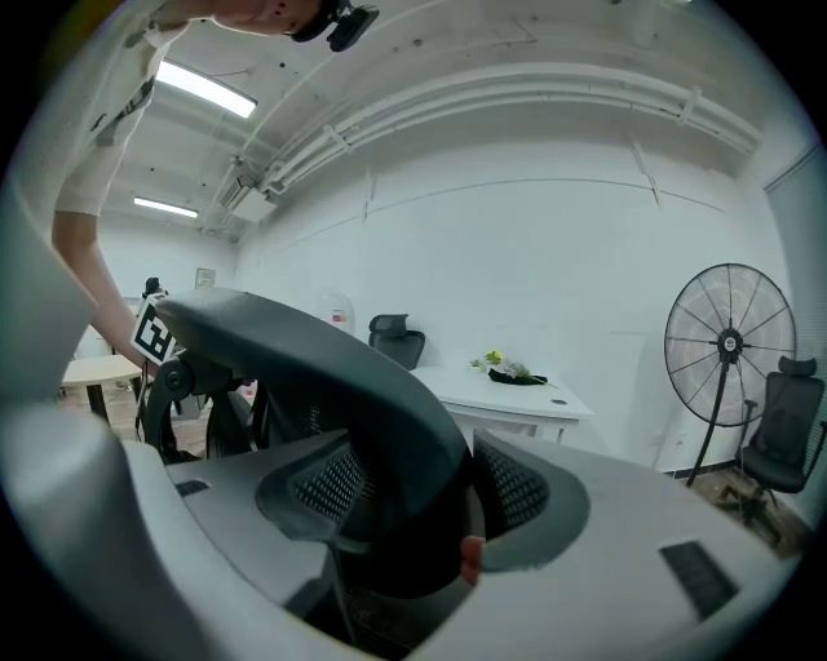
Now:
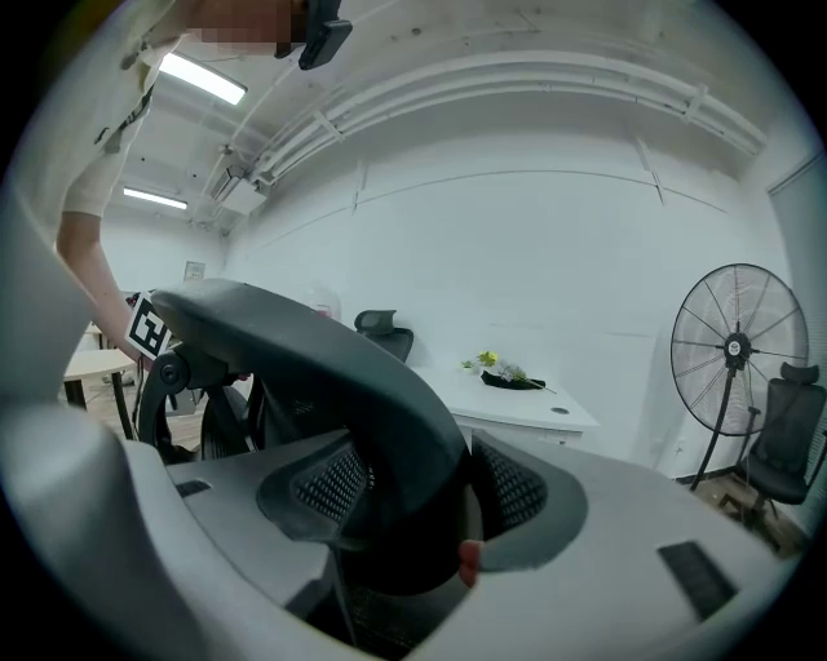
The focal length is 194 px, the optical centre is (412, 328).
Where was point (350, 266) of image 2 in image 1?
[363, 273]
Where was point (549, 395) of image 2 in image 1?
[551, 389]
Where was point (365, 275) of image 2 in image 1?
[377, 281]
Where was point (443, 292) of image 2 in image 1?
[452, 296]
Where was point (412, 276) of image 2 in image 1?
[422, 282]
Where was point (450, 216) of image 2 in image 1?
[456, 225]
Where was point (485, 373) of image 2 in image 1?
[491, 371]
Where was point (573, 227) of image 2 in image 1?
[571, 233]
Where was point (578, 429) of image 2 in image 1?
[575, 416]
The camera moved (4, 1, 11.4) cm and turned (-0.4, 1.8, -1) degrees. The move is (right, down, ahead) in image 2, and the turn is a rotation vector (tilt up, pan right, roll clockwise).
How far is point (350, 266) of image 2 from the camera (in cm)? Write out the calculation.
Same point in image 1: (363, 273)
Lens distortion: small
Without the rotation = (363, 273) rotated by (0.4, -1.8, 1) degrees = (357, 270)
Parallax in x = 357 - 350 = 7 px, too small to triangulate
Depth ~ 176.9 cm
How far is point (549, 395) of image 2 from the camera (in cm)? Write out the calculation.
Same point in image 1: (551, 389)
Lens distortion: too large to triangulate
Depth ~ 82.0 cm
